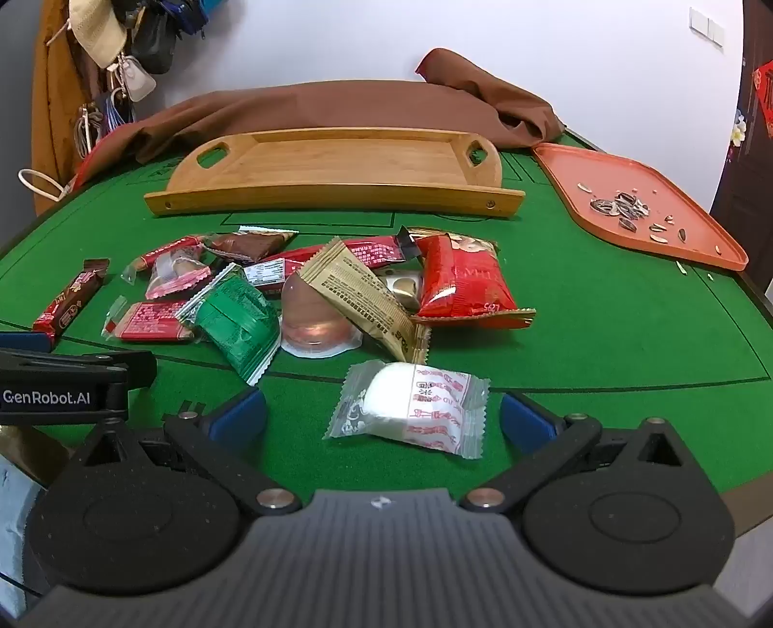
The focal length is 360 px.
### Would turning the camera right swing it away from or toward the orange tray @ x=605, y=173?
Toward.

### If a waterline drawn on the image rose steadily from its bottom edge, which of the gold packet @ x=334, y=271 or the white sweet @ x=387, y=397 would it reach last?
The gold packet.

